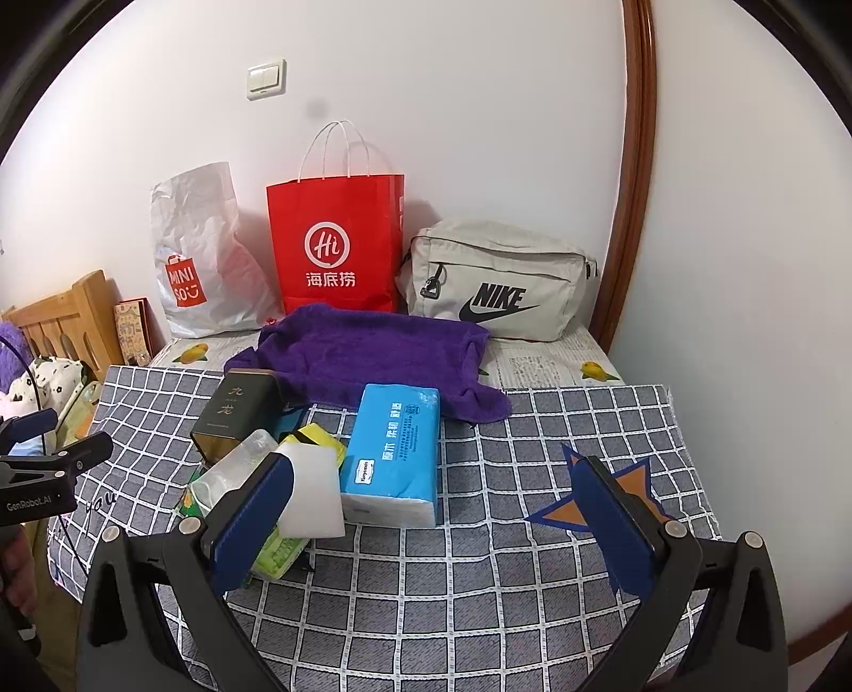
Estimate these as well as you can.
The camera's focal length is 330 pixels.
**Question:** Give the 3D coordinates of the blue tissue pack relative to the camera origin, in centimeters, with the axis convention x right, y down, z forward.
**Answer:** -3.6, 8.5, 29.8

